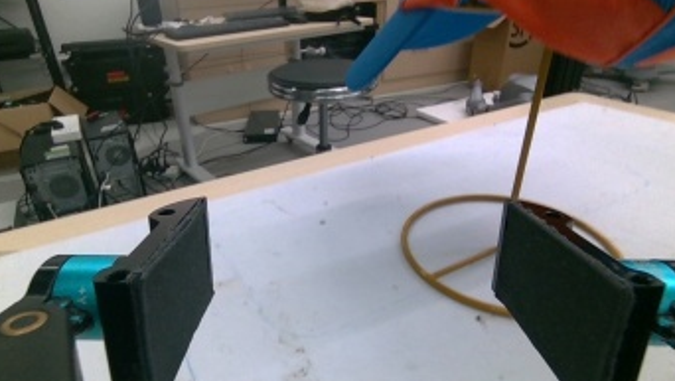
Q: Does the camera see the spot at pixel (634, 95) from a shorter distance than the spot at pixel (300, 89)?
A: no
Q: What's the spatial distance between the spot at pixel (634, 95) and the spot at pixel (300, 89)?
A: The spot at pixel (634, 95) and the spot at pixel (300, 89) are 2.7 m apart.
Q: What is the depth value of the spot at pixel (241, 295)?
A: From the lens, the spot at pixel (241, 295) is about 0.3 m away.
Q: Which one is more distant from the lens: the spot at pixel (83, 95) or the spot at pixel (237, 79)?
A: Out of the spot at pixel (83, 95) and the spot at pixel (237, 79), the one further from the camera is the spot at pixel (83, 95).
